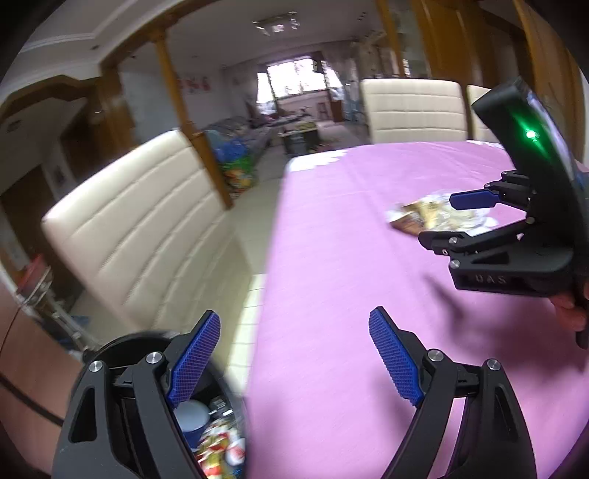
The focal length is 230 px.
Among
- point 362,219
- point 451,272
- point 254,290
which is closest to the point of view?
point 451,272

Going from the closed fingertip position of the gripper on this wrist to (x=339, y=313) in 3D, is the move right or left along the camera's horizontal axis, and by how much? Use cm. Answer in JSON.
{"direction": "right", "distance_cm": 4.0}

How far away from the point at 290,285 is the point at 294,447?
0.157m

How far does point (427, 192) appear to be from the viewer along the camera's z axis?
1.001ft

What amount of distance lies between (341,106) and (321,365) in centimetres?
573.7

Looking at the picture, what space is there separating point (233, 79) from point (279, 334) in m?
5.904

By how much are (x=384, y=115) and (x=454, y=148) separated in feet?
0.883

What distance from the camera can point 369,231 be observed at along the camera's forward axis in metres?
0.267

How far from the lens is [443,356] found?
6.5 cm

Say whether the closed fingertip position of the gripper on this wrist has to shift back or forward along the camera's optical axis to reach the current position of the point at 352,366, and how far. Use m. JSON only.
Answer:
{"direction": "forward", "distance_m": 0.021}

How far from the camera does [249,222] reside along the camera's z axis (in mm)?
1925

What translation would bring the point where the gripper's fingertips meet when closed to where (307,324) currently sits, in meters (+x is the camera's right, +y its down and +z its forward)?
(0.011, 0.029, 0.061)

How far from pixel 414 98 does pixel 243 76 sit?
17.514 ft

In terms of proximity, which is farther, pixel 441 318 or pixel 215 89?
pixel 215 89

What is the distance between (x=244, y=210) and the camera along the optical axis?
7.010 feet

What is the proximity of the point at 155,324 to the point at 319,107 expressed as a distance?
18.680 feet

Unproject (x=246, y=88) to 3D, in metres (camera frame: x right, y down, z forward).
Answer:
(-1.161, -3.880, 4.322)

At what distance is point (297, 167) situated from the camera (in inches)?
20.32

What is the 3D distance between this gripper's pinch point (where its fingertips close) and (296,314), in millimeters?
76

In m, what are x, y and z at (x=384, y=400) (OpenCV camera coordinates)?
(0.062, 0.103, 0.124)

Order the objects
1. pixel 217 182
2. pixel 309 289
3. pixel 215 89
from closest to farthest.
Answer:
1. pixel 309 289
2. pixel 217 182
3. pixel 215 89

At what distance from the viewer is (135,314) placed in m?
0.267

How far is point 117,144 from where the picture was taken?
5.195 feet

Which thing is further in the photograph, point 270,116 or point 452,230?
point 270,116

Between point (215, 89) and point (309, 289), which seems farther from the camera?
point (215, 89)

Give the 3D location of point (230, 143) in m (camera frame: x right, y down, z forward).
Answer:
(-0.735, -1.229, 2.296)

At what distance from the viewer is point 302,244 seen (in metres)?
0.281
